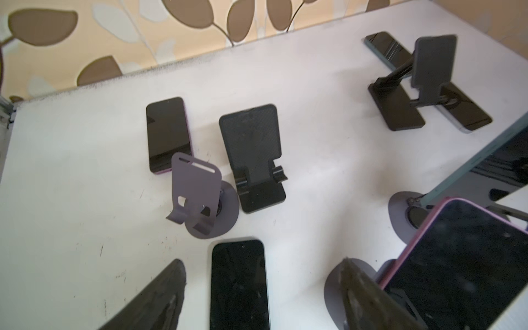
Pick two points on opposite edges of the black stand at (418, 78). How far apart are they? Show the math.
Physical size ≈ 9.3 cm
Edge pixels: (404, 63), (443, 104)
Apparent size = √((443 − 404)² + (104 − 63)²) = 57 px
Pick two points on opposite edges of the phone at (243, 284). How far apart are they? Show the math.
Physical size ≈ 7.0 cm
Edge pixels: (211, 284), (266, 284)
Apparent size = 266 − 211 = 55 px
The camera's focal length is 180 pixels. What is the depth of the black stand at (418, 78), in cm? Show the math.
Distance = focal length × physical size / apparent size = 180 × 9.3 / 57 = 29.4 cm
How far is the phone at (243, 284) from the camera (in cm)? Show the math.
Distance = focal length × physical size / apparent size = 180 × 7.0 / 55 = 22.9 cm
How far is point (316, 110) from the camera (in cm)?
36.9
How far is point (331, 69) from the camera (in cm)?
42.4
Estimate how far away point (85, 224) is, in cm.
26.7
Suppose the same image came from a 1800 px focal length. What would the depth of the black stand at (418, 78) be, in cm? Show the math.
Distance = focal length × physical size / apparent size = 1800 × 9.3 / 57 = 293.7 cm
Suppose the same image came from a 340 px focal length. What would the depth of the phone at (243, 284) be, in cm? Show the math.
Distance = focal length × physical size / apparent size = 340 × 7.0 / 55 = 43.3 cm
